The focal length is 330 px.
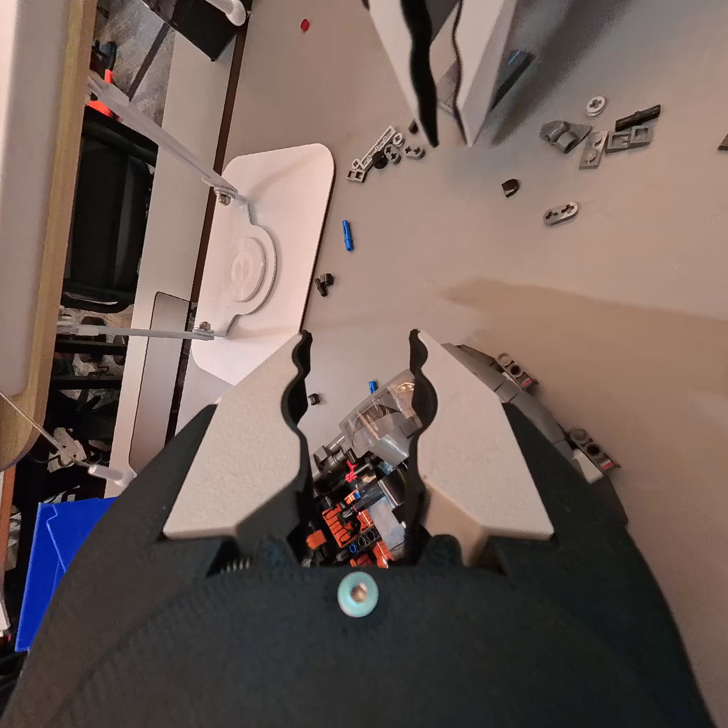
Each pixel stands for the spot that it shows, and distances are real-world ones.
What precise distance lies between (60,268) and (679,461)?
32.3 cm

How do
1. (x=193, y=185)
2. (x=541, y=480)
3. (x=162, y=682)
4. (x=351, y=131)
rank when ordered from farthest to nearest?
(x=193, y=185)
(x=351, y=131)
(x=541, y=480)
(x=162, y=682)

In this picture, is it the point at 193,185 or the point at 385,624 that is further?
the point at 193,185

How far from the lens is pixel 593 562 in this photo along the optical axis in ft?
0.186

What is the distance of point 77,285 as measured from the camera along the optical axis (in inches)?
37.53

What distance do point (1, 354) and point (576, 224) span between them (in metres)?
0.298

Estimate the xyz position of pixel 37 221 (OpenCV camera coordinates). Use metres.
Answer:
(-0.165, -0.072, 0.164)

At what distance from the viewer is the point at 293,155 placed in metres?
0.291

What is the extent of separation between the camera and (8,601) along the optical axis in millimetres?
1455

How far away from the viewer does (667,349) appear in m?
0.149

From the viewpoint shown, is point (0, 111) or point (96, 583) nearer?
point (96, 583)

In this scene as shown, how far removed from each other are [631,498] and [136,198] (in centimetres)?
137.8

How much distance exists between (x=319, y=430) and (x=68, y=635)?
21.8cm

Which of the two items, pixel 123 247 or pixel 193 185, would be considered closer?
pixel 193 185

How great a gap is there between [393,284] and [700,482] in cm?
18.7

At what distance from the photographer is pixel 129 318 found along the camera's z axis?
2.311 meters

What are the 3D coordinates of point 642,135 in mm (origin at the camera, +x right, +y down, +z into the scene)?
(130, -107, 156)

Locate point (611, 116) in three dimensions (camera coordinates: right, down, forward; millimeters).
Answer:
(122, -122, 165)

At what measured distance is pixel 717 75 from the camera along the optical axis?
0.144m

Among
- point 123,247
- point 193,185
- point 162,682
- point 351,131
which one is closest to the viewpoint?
point 162,682

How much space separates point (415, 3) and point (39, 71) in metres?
0.175

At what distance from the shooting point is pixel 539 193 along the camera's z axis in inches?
7.14

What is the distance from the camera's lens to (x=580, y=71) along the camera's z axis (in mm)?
173
